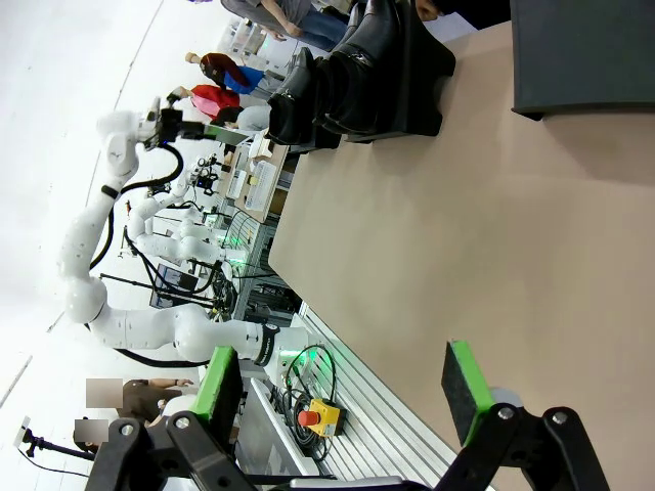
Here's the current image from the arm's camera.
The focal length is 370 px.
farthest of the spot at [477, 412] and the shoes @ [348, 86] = The shoes @ [348, 86]
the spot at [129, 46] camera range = 2561 mm
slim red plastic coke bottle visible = N
